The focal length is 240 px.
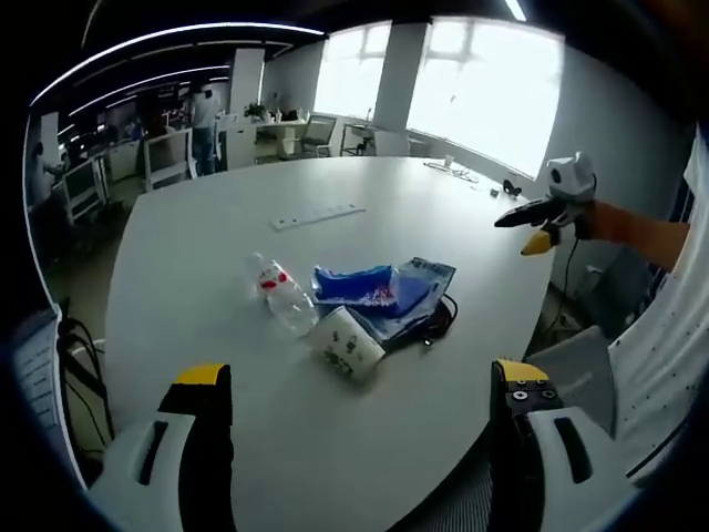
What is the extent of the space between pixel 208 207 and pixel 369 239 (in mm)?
490

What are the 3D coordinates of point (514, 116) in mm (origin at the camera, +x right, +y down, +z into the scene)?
(1553, -1489, 1629)

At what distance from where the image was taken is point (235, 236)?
0.49m

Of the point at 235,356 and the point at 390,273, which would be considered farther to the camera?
the point at 390,273

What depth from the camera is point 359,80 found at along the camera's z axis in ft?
9.41

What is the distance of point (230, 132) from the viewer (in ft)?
7.37

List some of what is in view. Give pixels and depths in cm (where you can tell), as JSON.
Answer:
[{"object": "blue bag", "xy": [358, 286], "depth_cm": 37.1}, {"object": "clear bottle", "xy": [283, 297]}, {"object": "white table", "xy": [222, 222], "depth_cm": 52.7}, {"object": "white power strip", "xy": [318, 215], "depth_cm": 62.3}, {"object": "black cable", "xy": [441, 320]}, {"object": "flat blue packet", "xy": [419, 286], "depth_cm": 40.8}]

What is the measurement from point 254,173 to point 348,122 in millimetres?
3142

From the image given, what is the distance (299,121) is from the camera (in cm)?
296.4

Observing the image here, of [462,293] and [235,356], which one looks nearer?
[235,356]

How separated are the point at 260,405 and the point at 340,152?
133.46 inches

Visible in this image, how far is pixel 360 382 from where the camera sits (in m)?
0.28

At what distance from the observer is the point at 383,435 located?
226 mm

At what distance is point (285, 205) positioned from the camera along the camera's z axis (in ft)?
2.11

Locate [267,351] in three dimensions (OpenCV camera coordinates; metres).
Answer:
(-0.131, 0.122, 0.292)

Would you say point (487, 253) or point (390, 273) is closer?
point (390, 273)

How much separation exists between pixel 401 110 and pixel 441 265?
295.6 cm

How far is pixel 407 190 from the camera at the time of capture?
0.93 m
